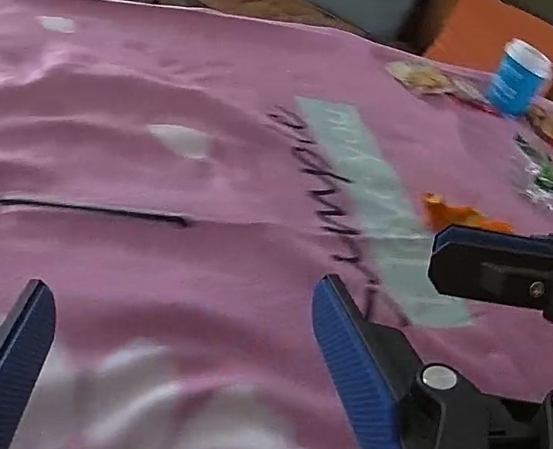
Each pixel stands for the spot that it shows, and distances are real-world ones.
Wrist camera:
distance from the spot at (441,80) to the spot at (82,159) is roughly 34.6 centimeters
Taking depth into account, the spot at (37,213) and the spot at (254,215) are 10.0 centimeters apart.
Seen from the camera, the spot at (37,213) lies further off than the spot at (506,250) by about 2.4 centimeters.
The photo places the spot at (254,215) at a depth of 22.7 centimeters.
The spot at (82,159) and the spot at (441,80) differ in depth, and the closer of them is the spot at (82,159).
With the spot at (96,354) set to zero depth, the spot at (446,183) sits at 16.3 centimeters.
